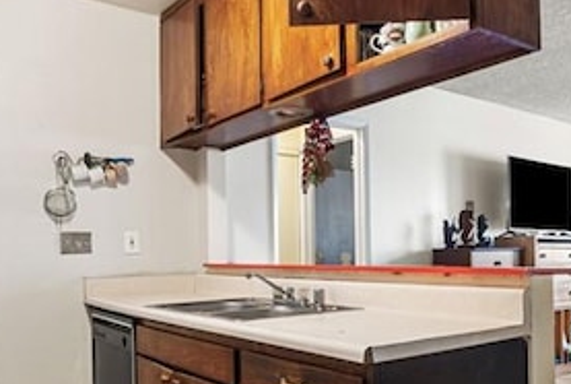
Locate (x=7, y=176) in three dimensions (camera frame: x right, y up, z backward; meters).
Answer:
(-1.27, 0.05, -2.91)

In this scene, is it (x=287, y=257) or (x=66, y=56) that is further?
(x=287, y=257)

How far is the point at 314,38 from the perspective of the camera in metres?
2.15

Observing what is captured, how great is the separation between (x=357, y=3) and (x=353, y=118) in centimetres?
287

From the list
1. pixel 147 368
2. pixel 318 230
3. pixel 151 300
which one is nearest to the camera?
pixel 147 368

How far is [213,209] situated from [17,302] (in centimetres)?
106

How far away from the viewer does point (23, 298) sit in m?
2.89

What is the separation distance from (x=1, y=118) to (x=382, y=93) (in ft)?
5.91

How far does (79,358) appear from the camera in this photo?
300 cm

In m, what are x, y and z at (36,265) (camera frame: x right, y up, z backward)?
(-1.17, -0.36, -2.93)

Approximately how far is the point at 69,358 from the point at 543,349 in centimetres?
230

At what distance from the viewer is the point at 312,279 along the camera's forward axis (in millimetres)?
2499

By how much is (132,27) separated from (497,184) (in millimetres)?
3459

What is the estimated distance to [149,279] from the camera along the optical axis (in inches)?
125

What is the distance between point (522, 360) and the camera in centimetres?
154

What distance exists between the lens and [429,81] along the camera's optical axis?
6.62ft

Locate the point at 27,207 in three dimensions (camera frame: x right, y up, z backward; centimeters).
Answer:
(-120, -9, -295)

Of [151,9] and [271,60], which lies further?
[151,9]

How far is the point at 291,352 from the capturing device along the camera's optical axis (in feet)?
4.93

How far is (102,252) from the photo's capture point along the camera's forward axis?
310 cm

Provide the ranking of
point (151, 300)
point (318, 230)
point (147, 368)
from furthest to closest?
point (318, 230) → point (151, 300) → point (147, 368)

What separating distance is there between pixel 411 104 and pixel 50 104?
2.78 metres

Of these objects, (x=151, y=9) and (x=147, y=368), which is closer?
(x=147, y=368)
